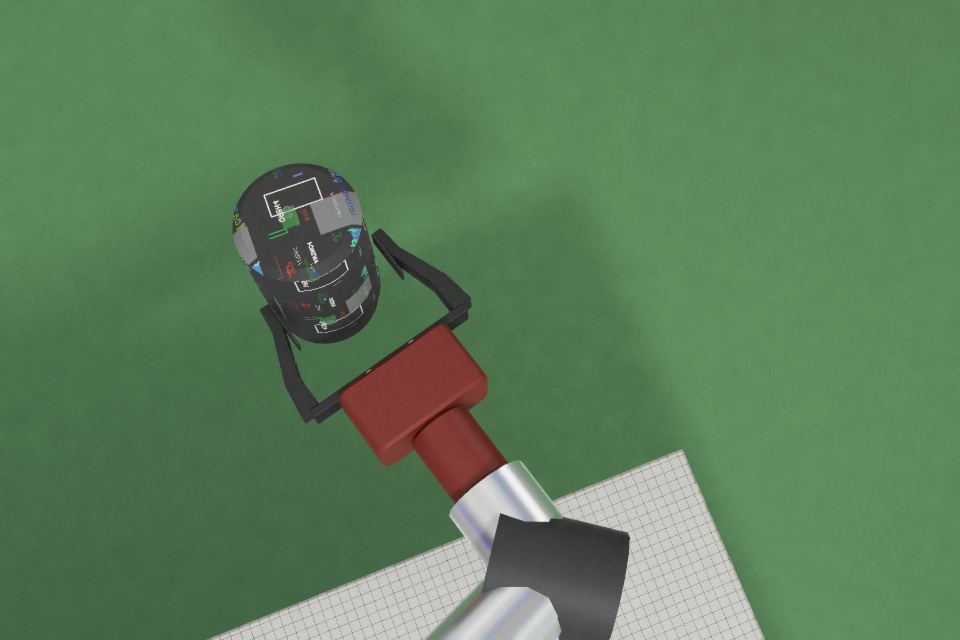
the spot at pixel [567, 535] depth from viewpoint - 71.6 cm
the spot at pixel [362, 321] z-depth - 84.8 cm
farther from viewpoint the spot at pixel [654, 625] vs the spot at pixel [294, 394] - the spot at pixel [654, 625]
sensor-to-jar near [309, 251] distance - 74.3 cm
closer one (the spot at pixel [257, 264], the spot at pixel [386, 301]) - the spot at pixel [257, 264]
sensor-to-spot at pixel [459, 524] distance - 74.3 cm
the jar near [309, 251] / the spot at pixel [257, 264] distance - 3.4 cm
